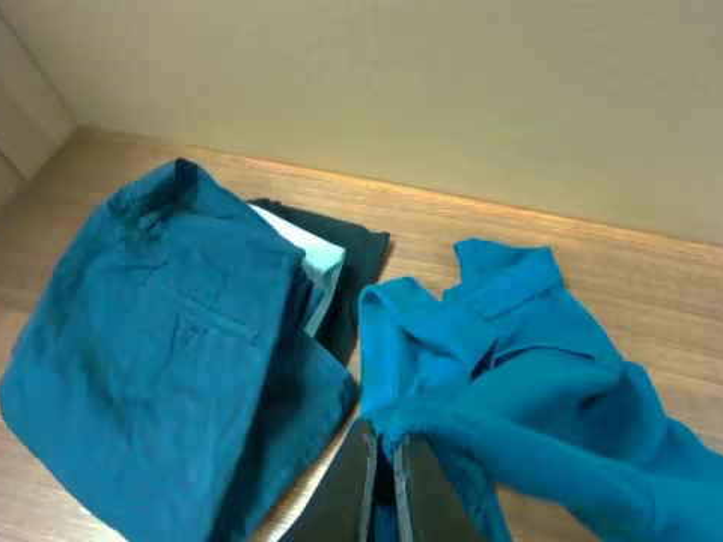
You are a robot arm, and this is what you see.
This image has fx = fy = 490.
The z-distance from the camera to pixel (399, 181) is 23 inches.
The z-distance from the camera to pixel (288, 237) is 19 inches.
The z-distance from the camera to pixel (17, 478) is 18 inches.
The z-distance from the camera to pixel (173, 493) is 14 inches.
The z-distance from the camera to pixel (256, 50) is 20 inches.
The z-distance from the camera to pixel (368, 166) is 23 inches.
